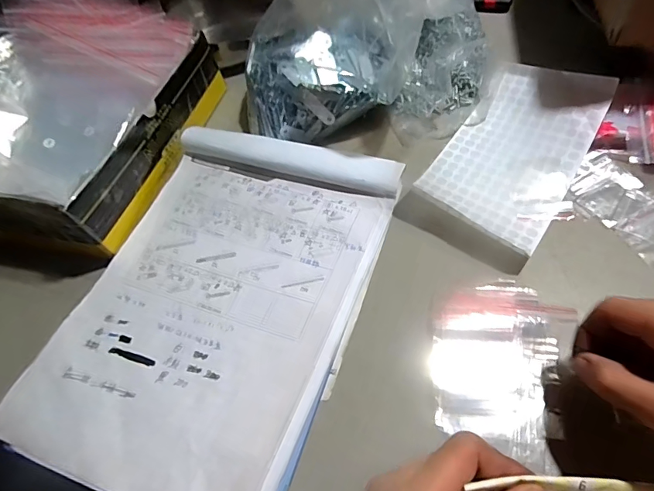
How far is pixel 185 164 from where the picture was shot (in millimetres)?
444

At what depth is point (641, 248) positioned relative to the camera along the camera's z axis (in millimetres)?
331

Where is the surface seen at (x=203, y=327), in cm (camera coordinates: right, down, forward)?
(-9.5, 6.5, 35.7)

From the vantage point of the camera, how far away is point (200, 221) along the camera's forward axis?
41.3cm

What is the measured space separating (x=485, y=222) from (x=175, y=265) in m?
0.274

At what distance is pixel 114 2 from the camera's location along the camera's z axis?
18.71 inches

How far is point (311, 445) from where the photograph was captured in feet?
0.985

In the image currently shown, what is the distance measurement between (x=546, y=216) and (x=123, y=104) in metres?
0.402

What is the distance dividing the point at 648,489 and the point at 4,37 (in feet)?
2.156

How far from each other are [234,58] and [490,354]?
45.2cm

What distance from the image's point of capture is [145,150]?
16.67 inches

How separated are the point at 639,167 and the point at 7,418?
553 millimetres

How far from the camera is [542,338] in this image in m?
0.297

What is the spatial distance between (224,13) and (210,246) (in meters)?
0.360

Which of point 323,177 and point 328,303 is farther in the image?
point 323,177

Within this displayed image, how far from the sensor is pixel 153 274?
0.394 metres

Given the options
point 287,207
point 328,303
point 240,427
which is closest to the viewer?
point 240,427

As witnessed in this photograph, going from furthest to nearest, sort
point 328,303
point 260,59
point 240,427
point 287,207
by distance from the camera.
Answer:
point 260,59
point 287,207
point 328,303
point 240,427

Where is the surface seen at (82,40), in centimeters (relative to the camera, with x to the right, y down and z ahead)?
(-23.5, -20.0, 45.5)

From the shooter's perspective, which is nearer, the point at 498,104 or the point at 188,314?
the point at 188,314

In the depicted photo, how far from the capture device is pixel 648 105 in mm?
376

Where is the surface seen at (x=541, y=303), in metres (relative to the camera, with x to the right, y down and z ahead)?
(0.167, 0.045, 0.318)
